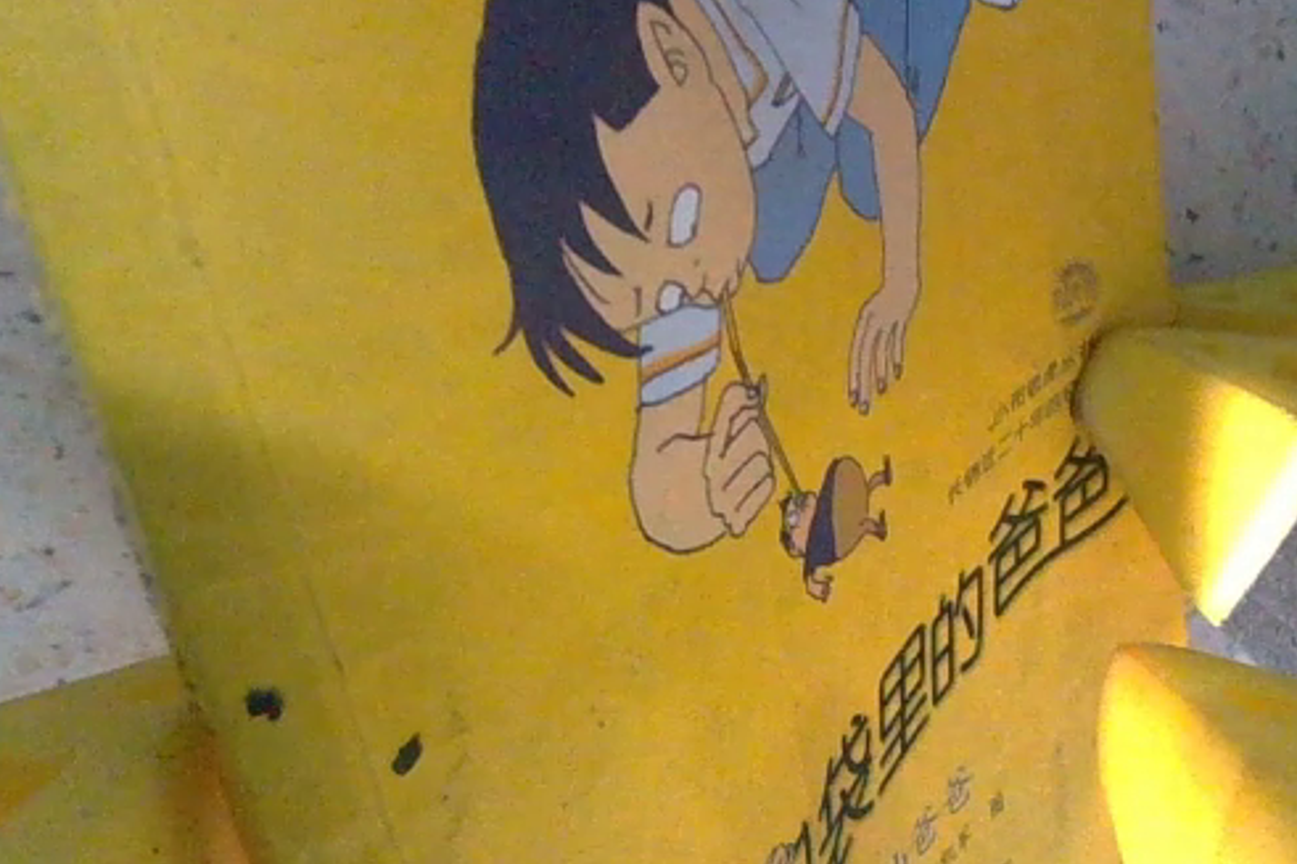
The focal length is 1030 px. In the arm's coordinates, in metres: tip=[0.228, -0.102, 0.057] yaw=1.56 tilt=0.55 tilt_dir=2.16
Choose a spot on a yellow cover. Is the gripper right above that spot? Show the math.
Yellow cover: pixel (540, 690)
Going straight down, the gripper lands at: (671, 656)
Offset right in the picture: about -0.014 m
Offset up in the picture: about 0.003 m
Picture right, in the arm's axes = (cos(yaw), sin(yaw)) = (cos(1.56), sin(1.56)) = (0.011, 1.000)
Picture up, in the arm's axes = (-sin(yaw), cos(yaw)) = (-1.000, 0.011)
Move = offset right * picture right + offset up * picture up = -0.014 * (0.011, 1.000) + 0.003 * (-1.000, 0.011) = (-0.003, -0.014) m
New position = tip + move = (0.228, -0.102) + (-0.003, -0.014) = (0.225, -0.116) m
Length of the move = sqrt((-0.003)^2 + (-0.014)^2) = 0.014 m
Lined up (within 0.02 m)? 0.014 < 0.02, so yes
